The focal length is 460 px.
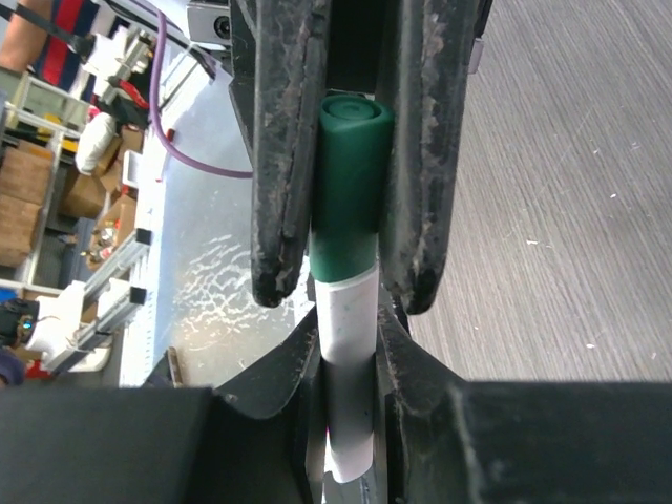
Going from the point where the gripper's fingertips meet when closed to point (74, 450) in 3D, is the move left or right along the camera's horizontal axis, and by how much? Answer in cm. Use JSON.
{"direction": "left", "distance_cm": 2.2}

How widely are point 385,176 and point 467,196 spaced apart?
0.994 feet

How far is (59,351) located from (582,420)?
1.06 meters

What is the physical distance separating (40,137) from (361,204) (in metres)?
5.07

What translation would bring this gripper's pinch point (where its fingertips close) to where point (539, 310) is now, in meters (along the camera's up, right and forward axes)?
(-0.018, 0.129, 0.142)

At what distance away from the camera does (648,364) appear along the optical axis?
0.783ft

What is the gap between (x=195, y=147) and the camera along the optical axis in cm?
79.3

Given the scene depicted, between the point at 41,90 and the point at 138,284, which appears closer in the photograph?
the point at 138,284

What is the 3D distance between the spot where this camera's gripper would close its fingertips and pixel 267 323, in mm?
369

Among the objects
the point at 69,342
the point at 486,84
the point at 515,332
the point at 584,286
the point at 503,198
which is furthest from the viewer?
the point at 69,342

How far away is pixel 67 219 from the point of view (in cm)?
399.4

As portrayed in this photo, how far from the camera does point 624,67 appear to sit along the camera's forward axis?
0.952ft

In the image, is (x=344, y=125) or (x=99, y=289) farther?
(x=99, y=289)

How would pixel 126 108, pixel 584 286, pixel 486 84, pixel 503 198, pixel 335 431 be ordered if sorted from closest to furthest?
pixel 335 431, pixel 584 286, pixel 503 198, pixel 486 84, pixel 126 108

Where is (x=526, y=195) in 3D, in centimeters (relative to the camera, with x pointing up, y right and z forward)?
(4.0, 13.7, 31.9)

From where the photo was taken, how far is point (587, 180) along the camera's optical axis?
289mm

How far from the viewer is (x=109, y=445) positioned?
3.2 cm

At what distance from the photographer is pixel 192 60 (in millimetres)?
938

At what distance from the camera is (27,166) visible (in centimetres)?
366.5

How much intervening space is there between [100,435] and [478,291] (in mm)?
319

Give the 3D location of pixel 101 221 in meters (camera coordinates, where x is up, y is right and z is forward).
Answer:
(0.215, -1.627, 3.228)

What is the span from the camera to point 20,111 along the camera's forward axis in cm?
412.9

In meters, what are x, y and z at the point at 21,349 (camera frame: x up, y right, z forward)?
(-0.189, -0.610, 0.903)

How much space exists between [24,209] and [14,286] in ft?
1.97

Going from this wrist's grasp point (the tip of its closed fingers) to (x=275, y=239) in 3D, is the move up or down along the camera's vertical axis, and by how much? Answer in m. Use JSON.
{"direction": "up", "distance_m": 0.021}

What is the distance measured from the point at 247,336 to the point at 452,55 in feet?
1.63
